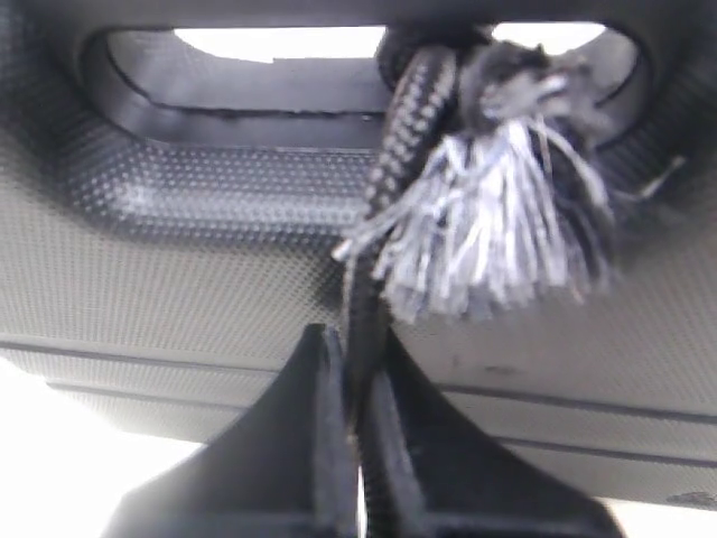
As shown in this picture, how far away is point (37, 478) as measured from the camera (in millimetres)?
301

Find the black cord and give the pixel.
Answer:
(409, 124)

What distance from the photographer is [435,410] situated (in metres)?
0.080

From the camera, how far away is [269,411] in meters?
0.078

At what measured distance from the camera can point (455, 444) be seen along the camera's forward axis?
0.070m
